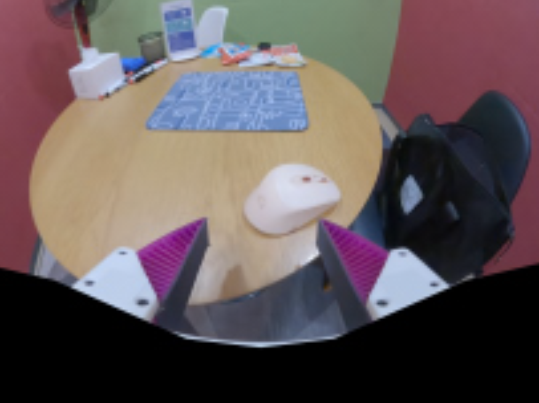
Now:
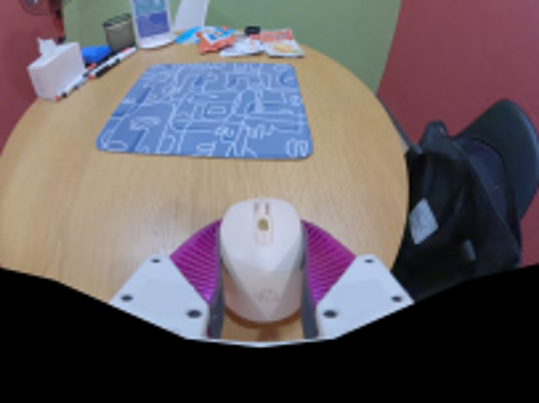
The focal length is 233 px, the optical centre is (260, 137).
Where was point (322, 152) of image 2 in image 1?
[316, 127]
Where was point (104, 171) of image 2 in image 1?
[155, 142]
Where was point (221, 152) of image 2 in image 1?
[244, 127]
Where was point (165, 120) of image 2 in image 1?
[201, 109]
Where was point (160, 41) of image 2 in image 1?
[188, 55]
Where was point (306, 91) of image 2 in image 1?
[306, 89]
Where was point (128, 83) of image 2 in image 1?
[166, 86]
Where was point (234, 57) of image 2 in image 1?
[251, 67]
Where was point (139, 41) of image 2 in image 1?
[170, 54]
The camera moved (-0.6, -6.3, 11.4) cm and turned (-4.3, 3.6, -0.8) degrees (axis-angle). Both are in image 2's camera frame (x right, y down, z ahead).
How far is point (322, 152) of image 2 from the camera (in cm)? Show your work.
Match in image 1: (316, 127)
Lens distortion: small
With the camera's turn undone = (316, 127) rotated by (4.3, -3.6, 0.8) degrees = (301, 110)
Disparity in y = 110 - 152 = -42 px
Pixels from centre = 110 - 137 = -27 px
Depth = (focal length * move down - pixels from centre * move ahead) / disparity = (233 * (-6.3) - (-27) * 11.4) / (-42) = (-1467.9 - (-307.8)) / (-42) = -1160.1 / (-42) = 27.6 cm
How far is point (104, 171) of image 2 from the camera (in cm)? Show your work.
Match in image 1: (155, 142)
Lens distortion: too large to triangulate
Depth: about 23.9 cm
